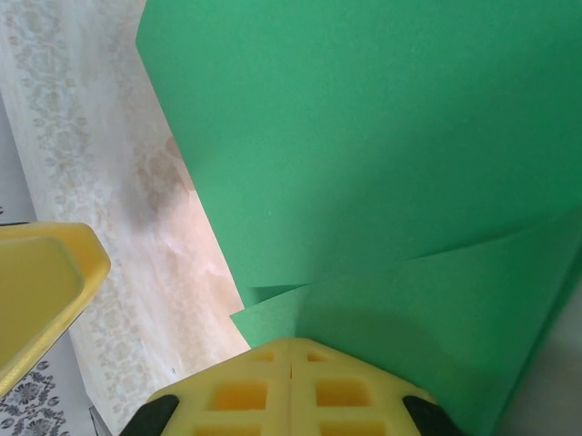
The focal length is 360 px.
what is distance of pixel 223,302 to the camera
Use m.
around 0.119 m
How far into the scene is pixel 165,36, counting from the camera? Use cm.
around 10.9 cm
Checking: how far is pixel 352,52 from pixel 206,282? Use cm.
around 9.2 cm
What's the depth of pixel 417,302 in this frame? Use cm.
around 6.2 cm
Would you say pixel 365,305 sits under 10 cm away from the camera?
yes
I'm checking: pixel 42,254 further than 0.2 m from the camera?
no
